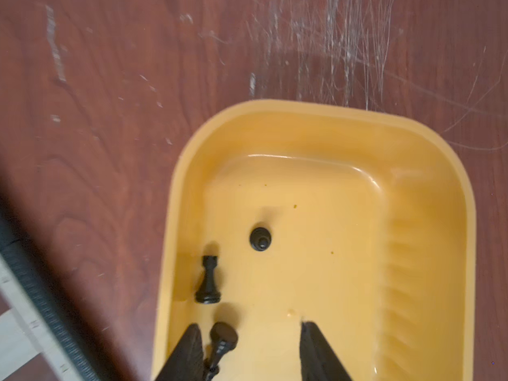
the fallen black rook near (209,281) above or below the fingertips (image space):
Above
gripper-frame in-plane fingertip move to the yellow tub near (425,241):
Right: 116 mm, down: 25 mm
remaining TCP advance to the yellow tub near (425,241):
80 mm
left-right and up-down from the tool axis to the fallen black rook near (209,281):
Left: 27 mm, down: 52 mm
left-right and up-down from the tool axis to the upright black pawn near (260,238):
Right: 9 mm, down: 34 mm
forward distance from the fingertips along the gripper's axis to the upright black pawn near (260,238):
97 mm
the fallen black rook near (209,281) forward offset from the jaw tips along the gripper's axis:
77 mm
